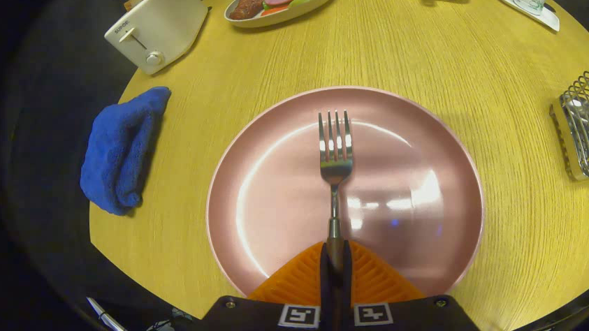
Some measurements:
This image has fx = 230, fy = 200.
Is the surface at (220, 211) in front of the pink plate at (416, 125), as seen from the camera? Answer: No.
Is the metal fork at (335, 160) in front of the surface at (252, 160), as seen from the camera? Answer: Yes.
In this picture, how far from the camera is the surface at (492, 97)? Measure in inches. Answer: About 5.7 inches from the camera.
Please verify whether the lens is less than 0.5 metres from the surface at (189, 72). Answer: Yes.
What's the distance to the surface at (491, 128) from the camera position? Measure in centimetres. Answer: The camera is 13.8 centimetres from the surface at (491, 128).
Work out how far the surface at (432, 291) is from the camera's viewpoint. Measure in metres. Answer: I'd say 0.107 metres.
